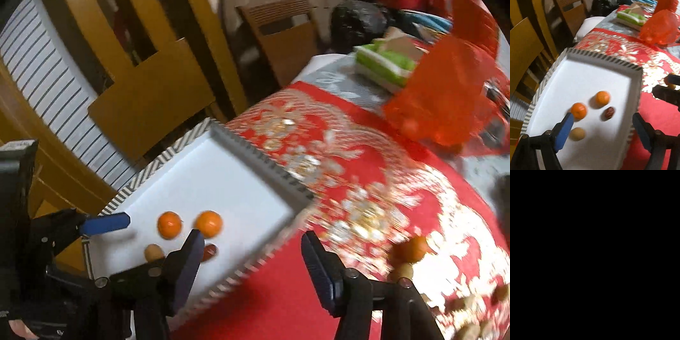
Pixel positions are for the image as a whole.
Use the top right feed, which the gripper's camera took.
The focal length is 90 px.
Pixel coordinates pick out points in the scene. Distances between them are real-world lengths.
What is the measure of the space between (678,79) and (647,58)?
0.589 ft

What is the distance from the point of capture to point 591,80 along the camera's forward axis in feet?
0.752

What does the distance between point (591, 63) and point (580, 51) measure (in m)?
0.047

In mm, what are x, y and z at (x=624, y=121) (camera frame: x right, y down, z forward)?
(64, 79, 180)

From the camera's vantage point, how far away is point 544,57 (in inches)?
21.87

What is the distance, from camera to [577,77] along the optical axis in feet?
0.770

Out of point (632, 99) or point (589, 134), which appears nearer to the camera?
point (589, 134)

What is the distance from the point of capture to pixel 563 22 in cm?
53.5

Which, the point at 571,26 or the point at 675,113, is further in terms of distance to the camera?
the point at 571,26

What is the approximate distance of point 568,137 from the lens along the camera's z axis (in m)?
0.167

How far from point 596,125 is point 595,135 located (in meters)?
0.022

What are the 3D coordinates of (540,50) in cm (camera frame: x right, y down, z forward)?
(-35.9, -22.6, 48.7)

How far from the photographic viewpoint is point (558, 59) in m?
0.225

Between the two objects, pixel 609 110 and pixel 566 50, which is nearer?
pixel 609 110

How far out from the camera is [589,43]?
0.303 meters

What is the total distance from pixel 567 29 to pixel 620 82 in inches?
25.41

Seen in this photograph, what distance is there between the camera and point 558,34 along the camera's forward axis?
67.0 cm
